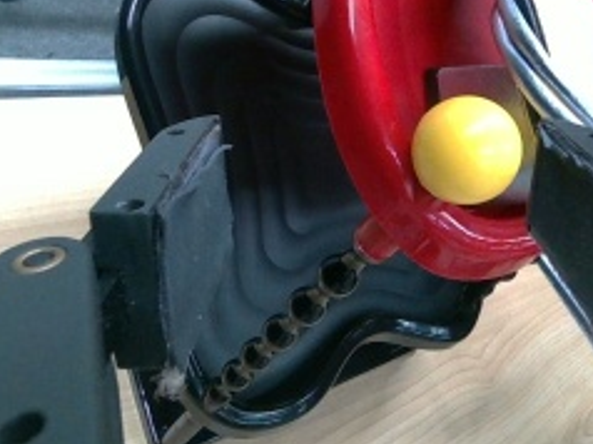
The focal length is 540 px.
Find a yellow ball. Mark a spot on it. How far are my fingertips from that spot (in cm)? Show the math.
Where the fingertips would meet: at (392, 200), depth ~ 11.4 cm
Yellow ball: at (464, 138), depth ~ 14.8 cm
Ahead = object depth - fingertip depth = 14.8 - 11.4 = 3.4 cm
Right of the fingertips ~ 2.3 cm
Down from the fingertips ~ -1.5 cm
Total distance = sqrt(ahead**2 + right**2 + down**2) = sqrt(3.4**2 + 2.3**2 + (-1.5)**2) = 4.4 cm
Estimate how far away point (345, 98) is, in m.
0.167
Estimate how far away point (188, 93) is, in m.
0.339
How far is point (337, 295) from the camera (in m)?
0.208
